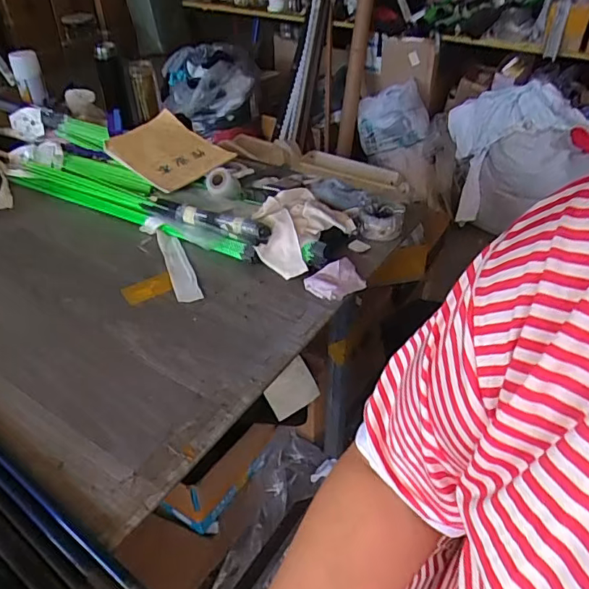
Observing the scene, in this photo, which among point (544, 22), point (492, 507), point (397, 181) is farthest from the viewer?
point (544, 22)

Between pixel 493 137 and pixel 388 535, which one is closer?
pixel 388 535

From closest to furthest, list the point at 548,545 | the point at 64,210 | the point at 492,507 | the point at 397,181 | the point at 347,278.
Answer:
the point at 548,545
the point at 492,507
the point at 347,278
the point at 64,210
the point at 397,181

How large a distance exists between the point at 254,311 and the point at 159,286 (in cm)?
17.1

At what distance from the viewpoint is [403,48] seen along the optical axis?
2.57m

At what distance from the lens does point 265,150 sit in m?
1.83

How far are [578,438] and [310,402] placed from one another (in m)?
0.97

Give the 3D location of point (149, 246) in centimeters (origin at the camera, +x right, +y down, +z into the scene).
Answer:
(-26.5, -8.8, 92.5)

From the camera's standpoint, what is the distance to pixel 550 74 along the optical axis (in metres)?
2.42

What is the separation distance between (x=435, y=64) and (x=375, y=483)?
252.7cm

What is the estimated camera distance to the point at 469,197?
2.31 meters

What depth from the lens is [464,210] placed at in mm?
2313

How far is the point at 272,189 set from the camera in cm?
98.1

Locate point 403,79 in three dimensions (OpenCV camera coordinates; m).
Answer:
(0.561, -1.105, 2.607)

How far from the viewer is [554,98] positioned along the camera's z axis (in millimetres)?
2087

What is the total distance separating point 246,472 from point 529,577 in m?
1.07

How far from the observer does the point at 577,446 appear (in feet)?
0.61

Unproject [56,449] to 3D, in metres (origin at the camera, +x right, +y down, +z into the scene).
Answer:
(-0.274, 0.179, 0.584)

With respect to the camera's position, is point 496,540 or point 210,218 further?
point 210,218

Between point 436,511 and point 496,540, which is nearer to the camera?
point 496,540

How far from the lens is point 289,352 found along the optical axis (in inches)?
27.98

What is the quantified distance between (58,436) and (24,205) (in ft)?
2.08

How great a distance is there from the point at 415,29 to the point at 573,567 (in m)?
2.82
